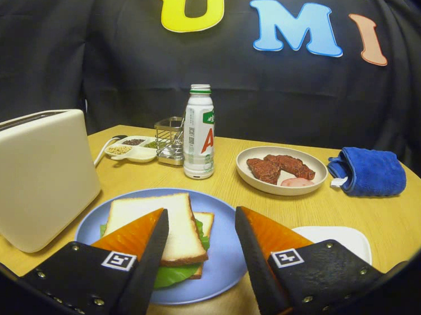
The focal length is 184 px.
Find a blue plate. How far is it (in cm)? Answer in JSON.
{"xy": [227, 255], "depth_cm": 17.4}
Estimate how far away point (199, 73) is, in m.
0.670
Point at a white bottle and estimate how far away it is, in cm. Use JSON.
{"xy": [198, 135], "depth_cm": 34.1}
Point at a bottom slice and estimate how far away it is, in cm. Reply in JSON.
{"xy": [205, 224], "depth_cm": 21.6}
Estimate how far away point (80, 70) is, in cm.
78.1
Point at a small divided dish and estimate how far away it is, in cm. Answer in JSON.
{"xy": [132, 150], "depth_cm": 47.3}
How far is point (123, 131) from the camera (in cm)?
69.8
